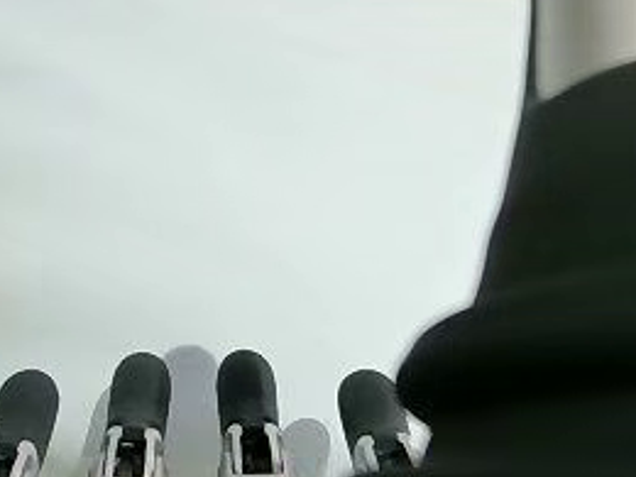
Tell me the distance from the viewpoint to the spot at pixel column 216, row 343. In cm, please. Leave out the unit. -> 16.6
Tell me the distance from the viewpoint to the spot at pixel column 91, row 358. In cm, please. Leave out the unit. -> 15.3
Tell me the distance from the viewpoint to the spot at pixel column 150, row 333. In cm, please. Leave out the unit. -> 16.1
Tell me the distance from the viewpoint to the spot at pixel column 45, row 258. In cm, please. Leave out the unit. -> 15.8
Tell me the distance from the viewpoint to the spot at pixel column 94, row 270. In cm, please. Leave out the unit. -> 16.2
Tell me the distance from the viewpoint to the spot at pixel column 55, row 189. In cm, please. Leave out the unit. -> 16.8
